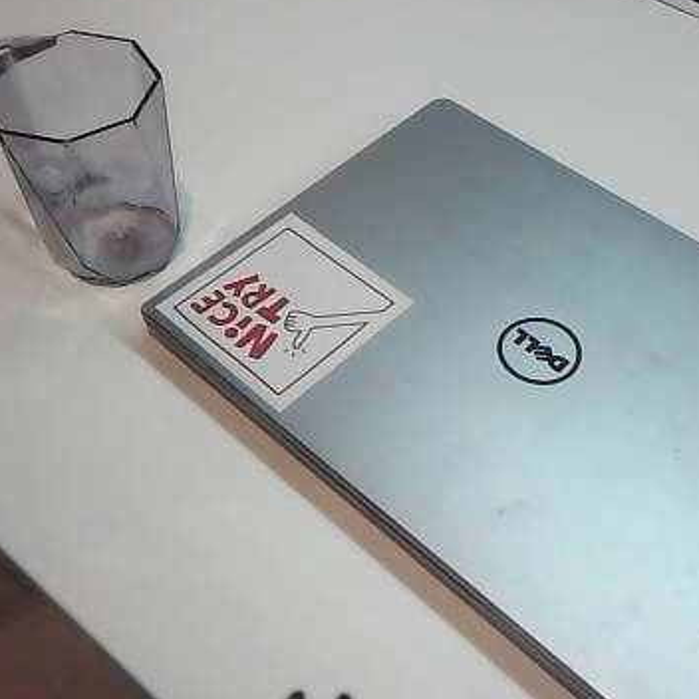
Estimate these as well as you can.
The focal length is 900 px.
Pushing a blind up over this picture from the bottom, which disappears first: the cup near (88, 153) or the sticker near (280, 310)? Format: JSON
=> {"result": "the sticker"}
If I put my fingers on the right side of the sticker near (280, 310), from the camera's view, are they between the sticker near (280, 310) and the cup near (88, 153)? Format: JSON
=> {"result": "no"}
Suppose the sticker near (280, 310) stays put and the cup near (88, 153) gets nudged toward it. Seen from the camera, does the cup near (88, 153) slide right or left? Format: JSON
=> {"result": "right"}
